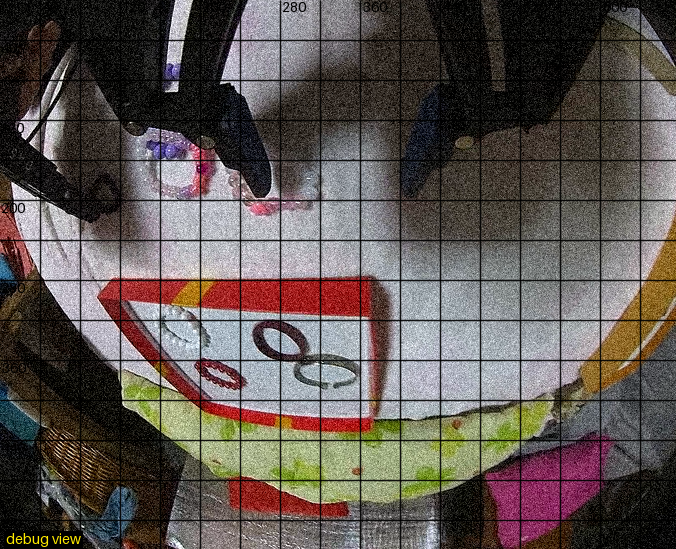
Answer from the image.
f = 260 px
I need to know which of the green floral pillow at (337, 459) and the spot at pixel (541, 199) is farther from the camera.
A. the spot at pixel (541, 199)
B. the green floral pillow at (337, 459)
B.

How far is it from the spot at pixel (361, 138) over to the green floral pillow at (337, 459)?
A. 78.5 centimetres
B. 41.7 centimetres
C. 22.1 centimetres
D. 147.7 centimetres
B.

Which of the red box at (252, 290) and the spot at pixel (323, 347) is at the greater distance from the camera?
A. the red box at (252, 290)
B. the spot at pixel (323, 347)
B.

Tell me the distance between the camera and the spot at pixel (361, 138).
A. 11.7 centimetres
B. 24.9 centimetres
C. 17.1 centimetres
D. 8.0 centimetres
A.

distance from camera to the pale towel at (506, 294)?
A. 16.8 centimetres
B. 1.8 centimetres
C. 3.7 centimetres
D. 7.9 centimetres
A.

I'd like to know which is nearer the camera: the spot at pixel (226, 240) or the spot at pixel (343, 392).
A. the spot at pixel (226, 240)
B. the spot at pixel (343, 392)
A.

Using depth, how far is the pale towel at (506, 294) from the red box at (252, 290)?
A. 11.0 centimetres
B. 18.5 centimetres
B.

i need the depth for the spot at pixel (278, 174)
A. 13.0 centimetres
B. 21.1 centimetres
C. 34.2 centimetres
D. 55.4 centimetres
A.

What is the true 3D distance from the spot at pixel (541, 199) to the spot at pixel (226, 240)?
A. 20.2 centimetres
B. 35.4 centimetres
A.

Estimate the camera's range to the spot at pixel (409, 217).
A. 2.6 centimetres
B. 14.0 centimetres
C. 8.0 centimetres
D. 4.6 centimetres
B.

